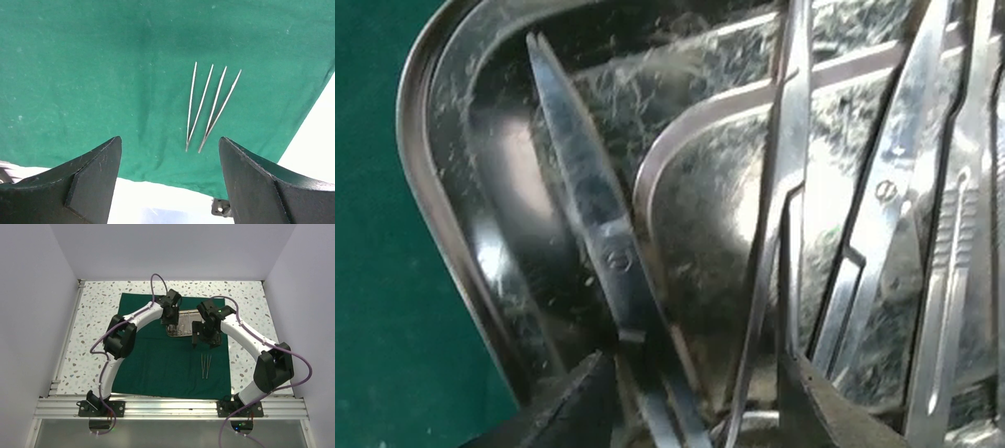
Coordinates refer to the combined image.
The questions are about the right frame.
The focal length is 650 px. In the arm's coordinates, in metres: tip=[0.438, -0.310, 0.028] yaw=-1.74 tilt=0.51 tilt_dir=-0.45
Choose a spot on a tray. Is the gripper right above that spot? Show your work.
Tray: at (424, 98)
Where the gripper would land: (694, 350)
Error right in the picture ≈ -0.052 m
Error up in the picture ≈ 0.059 m
Picture right, in the arm's axes = (cos(yaw), sin(yaw)) = (cos(-1.74), sin(-1.74)) = (-0.168, -0.986)
Picture up, in the arm's axes = (-sin(yaw), cos(yaw)) = (0.986, -0.168)
Move = error right · picture right + error up · picture up = -0.052 · (-0.168, -0.986) + 0.059 · (0.986, -0.168) = (0.067, 0.041) m
Goal = tip + move = (0.438, -0.310) + (0.067, 0.041) = (0.505, -0.269) m
Length of the move = √(0.067² + 0.041²) = 0.079 m
Lined up (within 0.02 m)? 0.079 ≥ 0.02, so no
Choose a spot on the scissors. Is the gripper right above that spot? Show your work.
Scissors: at (626, 273)
Where the gripper would land: (694, 350)
Error right in the picture ≈ -0.015 m
Error up in the picture ≈ 0.021 m
Picture right, in the arm's axes = (cos(yaw), sin(yaw)) = (cos(-1.74), sin(-1.74)) = (-0.168, -0.986)
Picture up, in the arm's axes = (-sin(yaw), cos(yaw)) = (0.986, -0.168)
Move = error right · picture right + error up · picture up = -0.015 · (-0.168, -0.986) + 0.021 · (0.986, -0.168) = (0.023, 0.011) m
Goal = tip + move = (0.438, -0.310) + (0.023, 0.011) = (0.461, -0.299) m
Length of the move = √(0.023² + 0.011²) = 0.025 m
Lined up (within 0.02 m)? 0.025 ≥ 0.02, so no
